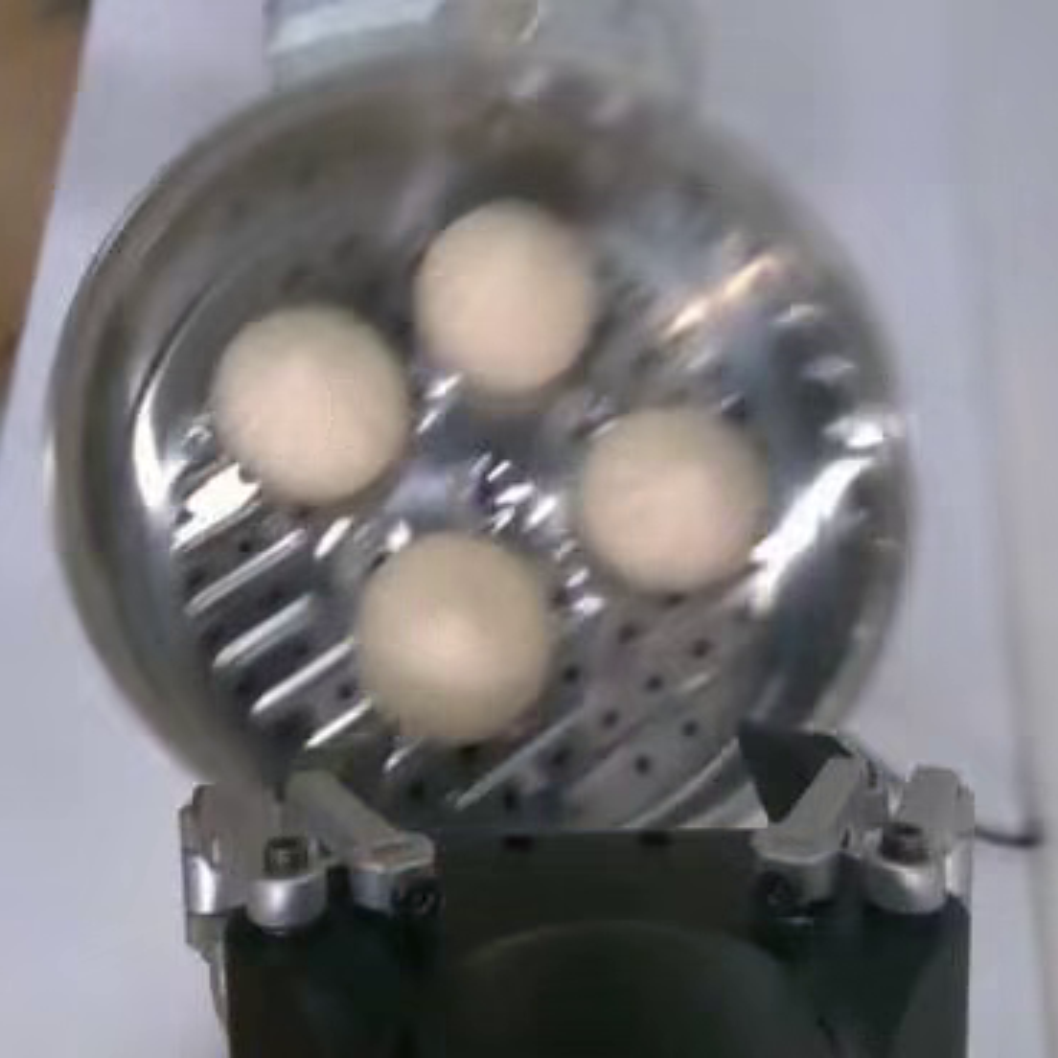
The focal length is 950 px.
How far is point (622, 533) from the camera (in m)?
0.363
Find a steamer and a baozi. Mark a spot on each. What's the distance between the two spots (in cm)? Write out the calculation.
Steamer: at (826, 619), depth: about 35.3 cm
Baozi: at (504, 294), depth: about 37.4 cm
Difference in the image plane: about 17.5 cm
Depth difference = 37.4 - 35.3 = 2.1 cm
Total distance = sqrt(difference in the image plane^2 + depth difference^2) = sqrt(17.5^2 + 2.1^2) = 17.6 cm
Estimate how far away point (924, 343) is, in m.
0.624
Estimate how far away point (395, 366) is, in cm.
37.6
